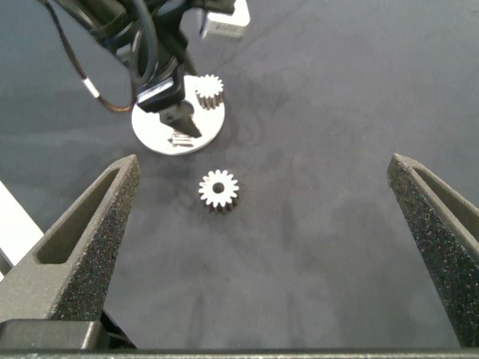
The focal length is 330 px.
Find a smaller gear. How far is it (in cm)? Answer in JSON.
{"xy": [220, 184], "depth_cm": 42.9}
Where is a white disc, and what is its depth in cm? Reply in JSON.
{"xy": [155, 134], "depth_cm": 46.7}
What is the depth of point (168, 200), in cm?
43.4
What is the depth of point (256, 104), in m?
0.487
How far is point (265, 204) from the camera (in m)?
0.426
